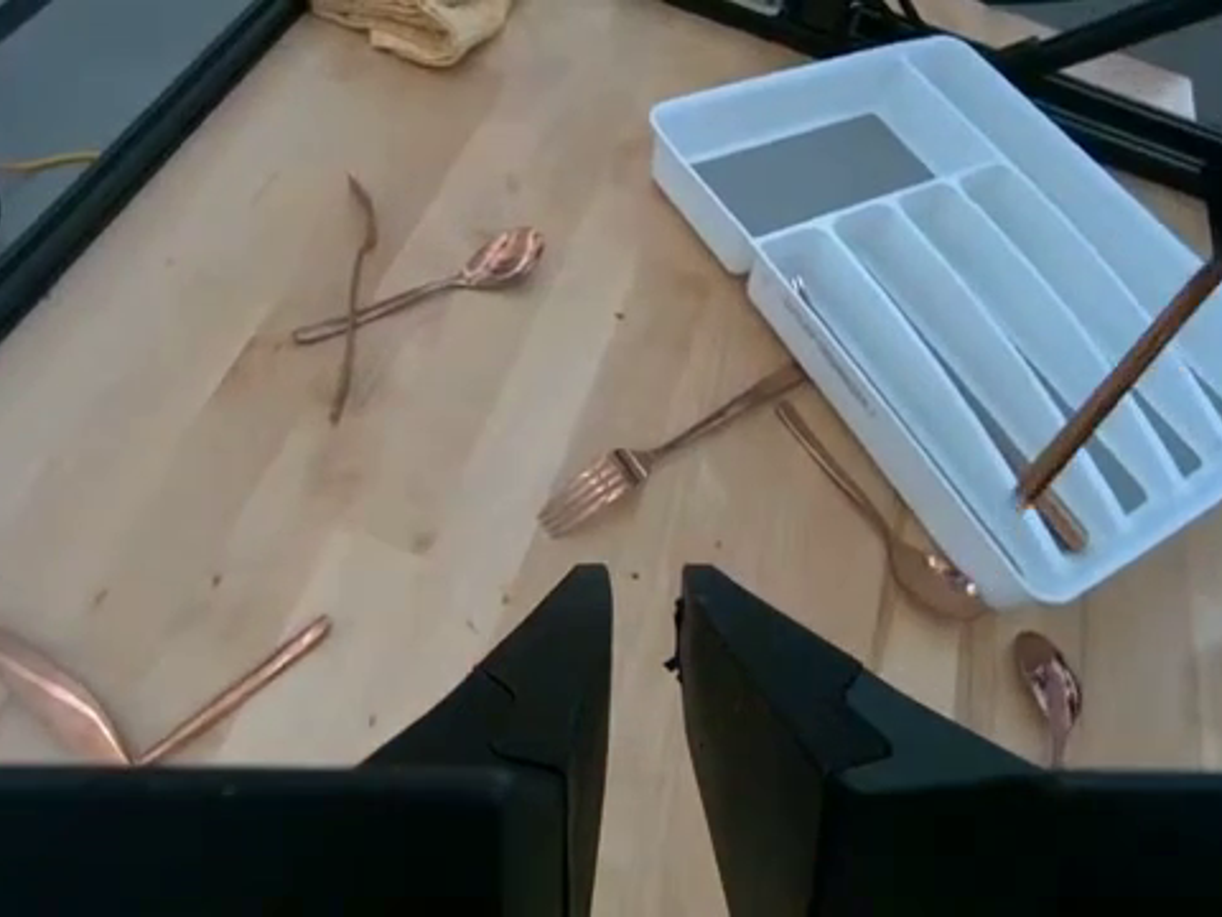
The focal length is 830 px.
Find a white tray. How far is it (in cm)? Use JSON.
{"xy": [864, 174], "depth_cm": 61.1}
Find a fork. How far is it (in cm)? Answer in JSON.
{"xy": [614, 475], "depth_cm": 45.8}
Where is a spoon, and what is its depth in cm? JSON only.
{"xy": [502, 263], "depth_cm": 50.4}
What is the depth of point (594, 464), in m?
0.46
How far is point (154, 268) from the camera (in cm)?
47.3
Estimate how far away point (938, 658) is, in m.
0.44
